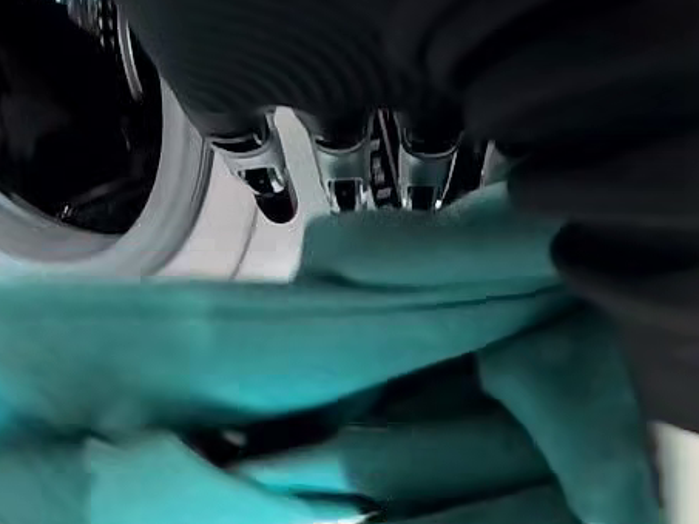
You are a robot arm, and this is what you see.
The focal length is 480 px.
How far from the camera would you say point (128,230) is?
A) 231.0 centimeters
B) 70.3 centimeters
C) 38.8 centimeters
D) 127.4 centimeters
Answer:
C) 38.8 centimeters
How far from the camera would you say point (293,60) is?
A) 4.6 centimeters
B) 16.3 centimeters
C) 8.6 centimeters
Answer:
C) 8.6 centimeters
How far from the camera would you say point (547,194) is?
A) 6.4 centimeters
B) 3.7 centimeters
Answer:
A) 6.4 centimeters
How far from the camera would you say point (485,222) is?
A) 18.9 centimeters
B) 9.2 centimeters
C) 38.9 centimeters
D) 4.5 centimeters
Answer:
B) 9.2 centimeters
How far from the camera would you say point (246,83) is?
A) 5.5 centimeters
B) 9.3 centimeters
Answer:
B) 9.3 centimeters
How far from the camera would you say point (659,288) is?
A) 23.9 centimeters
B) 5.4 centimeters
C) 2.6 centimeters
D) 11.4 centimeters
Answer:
B) 5.4 centimeters
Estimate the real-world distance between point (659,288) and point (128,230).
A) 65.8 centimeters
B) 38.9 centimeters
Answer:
B) 38.9 centimeters
